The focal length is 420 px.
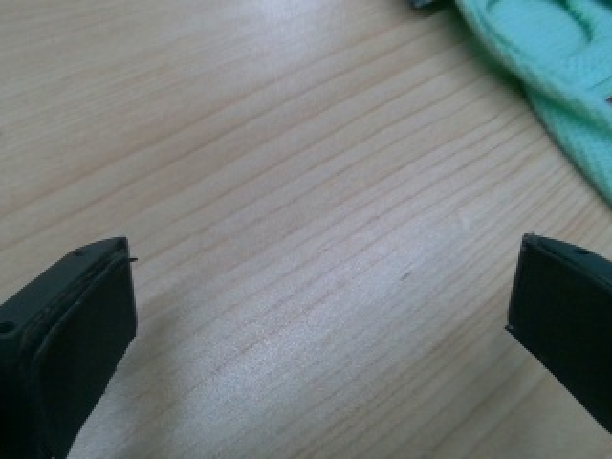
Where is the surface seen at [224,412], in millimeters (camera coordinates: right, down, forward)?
(-20, 45, 100)

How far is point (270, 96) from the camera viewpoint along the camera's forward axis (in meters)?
0.148

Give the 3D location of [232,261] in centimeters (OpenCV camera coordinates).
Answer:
(-2.1, 0.9, 11.8)

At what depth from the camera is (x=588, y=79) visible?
16.0cm

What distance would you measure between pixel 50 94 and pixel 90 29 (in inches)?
1.42

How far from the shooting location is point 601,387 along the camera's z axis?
0.074 meters

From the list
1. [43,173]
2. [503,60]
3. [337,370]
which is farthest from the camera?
[503,60]

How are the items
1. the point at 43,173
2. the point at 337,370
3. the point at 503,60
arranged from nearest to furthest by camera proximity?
the point at 337,370
the point at 43,173
the point at 503,60

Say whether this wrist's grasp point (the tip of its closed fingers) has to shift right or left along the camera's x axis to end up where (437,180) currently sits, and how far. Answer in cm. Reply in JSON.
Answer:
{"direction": "right", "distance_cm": 4.0}

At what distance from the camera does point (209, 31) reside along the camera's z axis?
16.2 centimetres

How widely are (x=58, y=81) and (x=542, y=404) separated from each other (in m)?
0.183

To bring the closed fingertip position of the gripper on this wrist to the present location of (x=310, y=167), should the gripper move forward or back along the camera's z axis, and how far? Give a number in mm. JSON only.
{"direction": "forward", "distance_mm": 21}

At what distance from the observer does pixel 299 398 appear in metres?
0.103

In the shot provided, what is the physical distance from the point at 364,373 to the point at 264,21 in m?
0.139

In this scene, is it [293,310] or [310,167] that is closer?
[293,310]

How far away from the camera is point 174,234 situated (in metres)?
0.121

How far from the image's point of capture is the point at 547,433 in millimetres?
104

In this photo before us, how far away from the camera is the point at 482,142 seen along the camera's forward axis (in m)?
0.145

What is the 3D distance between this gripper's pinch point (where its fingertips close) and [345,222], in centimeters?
1.9

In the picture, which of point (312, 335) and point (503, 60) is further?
point (503, 60)

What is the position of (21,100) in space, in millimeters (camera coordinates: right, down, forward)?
(-101, -46, 140)

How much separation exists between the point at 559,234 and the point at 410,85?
7.1 centimetres

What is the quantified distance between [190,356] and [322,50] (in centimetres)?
12.2

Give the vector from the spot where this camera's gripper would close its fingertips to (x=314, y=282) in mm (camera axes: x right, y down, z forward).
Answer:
(1, 7, 4)

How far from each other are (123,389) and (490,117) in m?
0.145

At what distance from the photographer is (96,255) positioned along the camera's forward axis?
75mm
